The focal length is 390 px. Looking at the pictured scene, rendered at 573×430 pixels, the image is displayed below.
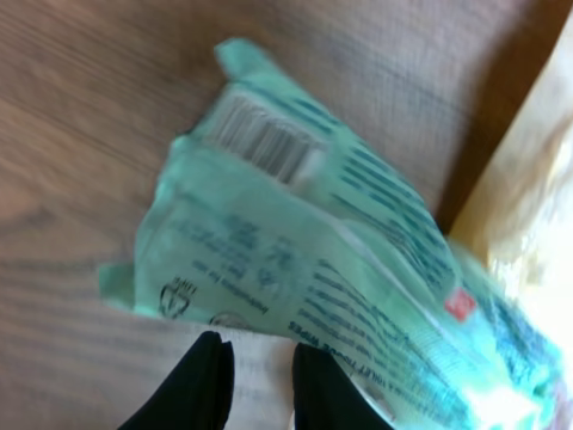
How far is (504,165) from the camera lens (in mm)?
122

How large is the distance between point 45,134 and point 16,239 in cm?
4.0

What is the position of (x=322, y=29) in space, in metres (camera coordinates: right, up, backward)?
(0.010, 0.053, -0.112)

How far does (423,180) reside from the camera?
0.125 meters

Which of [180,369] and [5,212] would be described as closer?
[180,369]

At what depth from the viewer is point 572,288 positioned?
0.130 meters

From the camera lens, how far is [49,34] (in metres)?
0.109

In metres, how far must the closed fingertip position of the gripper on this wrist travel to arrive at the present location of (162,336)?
0.060

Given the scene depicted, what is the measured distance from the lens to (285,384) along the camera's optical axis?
147 millimetres

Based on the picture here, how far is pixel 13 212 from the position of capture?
125mm

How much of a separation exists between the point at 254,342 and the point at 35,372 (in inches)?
3.51

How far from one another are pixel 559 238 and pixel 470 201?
2.8cm

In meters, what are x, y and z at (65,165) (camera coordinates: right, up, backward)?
(-0.073, 0.016, -0.121)

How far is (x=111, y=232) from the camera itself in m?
0.128

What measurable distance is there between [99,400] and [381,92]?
0.154 metres

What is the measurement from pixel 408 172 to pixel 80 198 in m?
0.107

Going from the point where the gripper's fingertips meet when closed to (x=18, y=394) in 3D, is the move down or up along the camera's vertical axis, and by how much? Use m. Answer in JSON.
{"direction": "down", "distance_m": 0.040}

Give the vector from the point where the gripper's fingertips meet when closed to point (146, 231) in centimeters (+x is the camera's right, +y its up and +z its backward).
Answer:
(-3.5, 2.9, -2.5)

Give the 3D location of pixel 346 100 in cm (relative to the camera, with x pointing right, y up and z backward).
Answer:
(1.8, 3.4, -11.8)

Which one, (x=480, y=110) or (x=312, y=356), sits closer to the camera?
(x=312, y=356)

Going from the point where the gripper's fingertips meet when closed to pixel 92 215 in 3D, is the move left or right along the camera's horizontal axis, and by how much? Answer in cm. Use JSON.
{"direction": "left", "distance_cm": 5.6}

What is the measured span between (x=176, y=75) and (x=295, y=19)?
0.038m

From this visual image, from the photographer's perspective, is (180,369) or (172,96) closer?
(180,369)

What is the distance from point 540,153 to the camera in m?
0.120

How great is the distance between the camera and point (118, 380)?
0.479 ft
